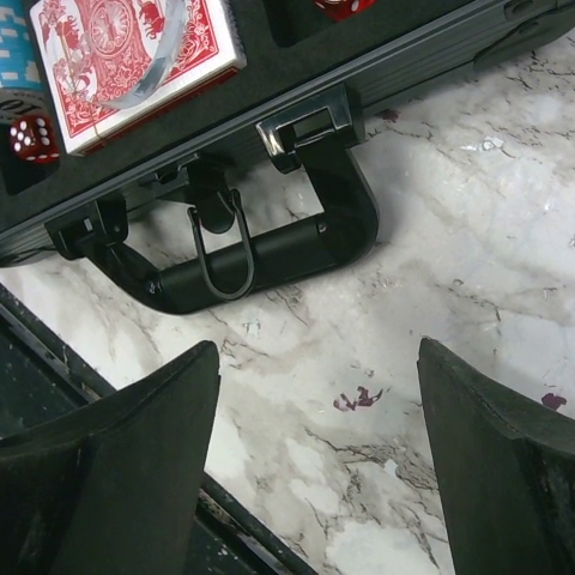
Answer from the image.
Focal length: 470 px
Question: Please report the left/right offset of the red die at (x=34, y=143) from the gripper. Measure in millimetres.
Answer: 138 left

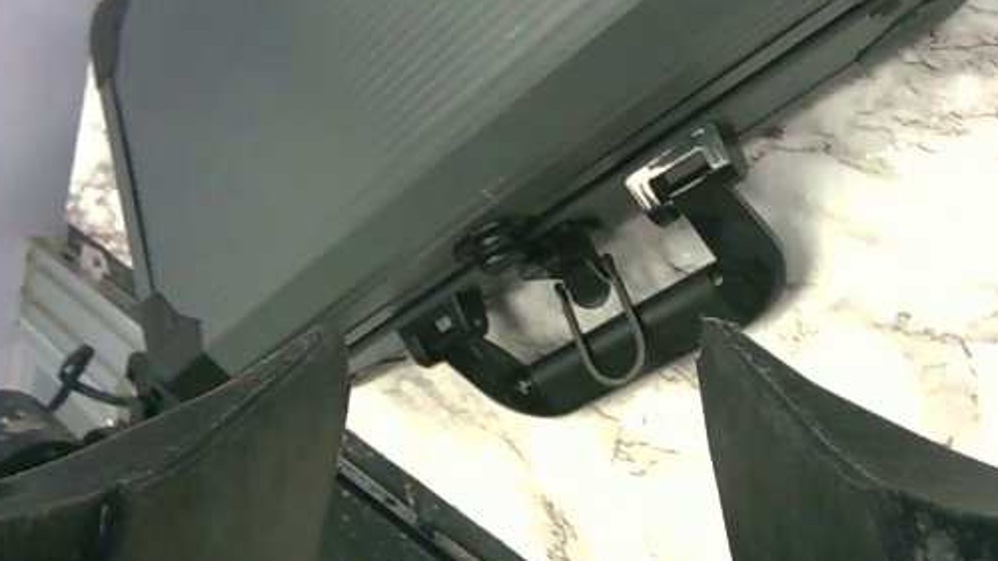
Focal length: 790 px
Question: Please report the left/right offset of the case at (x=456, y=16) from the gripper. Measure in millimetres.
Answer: 23 left

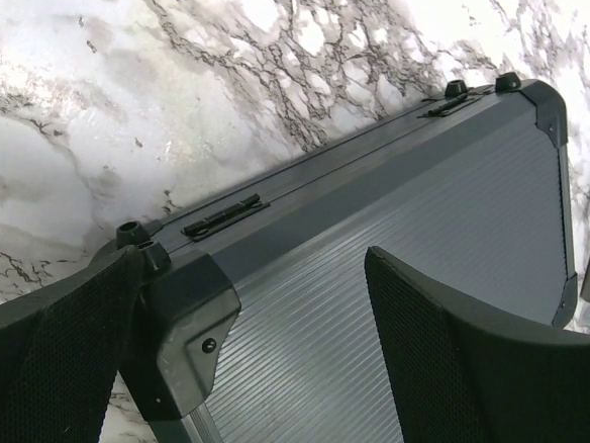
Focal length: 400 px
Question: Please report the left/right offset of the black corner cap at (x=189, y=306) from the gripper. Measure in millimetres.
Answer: 23 left

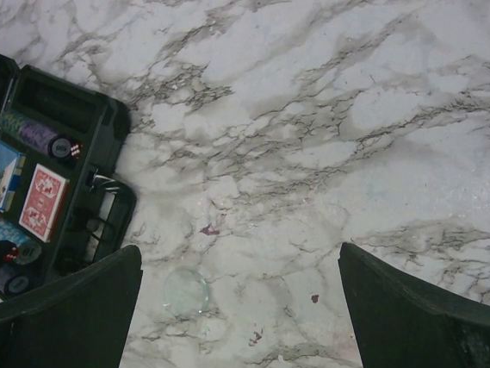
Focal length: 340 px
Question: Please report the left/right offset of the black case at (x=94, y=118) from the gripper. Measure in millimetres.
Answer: 198 left

